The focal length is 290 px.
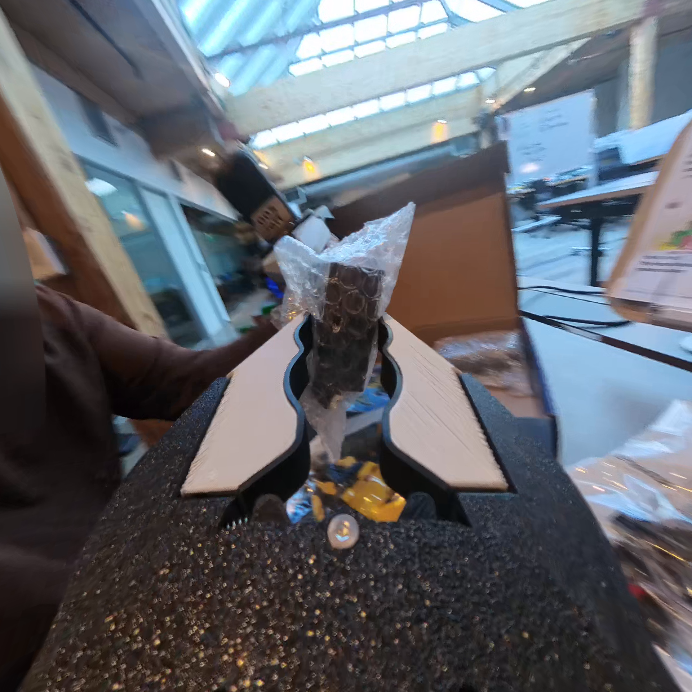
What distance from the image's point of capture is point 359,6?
193.86 inches

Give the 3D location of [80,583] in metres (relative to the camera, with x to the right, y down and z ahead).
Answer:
(-0.044, 0.039, 0.048)

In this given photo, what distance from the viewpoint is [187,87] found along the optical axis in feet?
13.467

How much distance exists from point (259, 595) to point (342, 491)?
163 mm

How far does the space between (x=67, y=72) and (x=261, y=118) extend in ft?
7.911

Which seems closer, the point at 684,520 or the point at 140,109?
the point at 684,520

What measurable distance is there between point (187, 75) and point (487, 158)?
4.859 m

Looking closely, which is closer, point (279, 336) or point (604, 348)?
point (279, 336)

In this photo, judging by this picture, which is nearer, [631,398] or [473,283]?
[631,398]

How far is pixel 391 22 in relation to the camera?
4.902 m

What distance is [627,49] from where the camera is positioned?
4.706 meters

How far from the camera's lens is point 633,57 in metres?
4.584

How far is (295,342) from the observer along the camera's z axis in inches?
4.35

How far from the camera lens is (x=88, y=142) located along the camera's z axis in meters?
3.188

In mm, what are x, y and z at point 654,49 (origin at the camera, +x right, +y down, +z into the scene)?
(4747, -4558, 4464)

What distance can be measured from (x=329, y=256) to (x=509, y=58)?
713.2cm

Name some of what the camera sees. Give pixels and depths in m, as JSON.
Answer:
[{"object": "bubble-wrap bag", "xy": [337, 284], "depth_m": 0.120}, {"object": "dark block", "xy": [348, 329], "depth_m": 0.124}]

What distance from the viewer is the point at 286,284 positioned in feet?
0.500
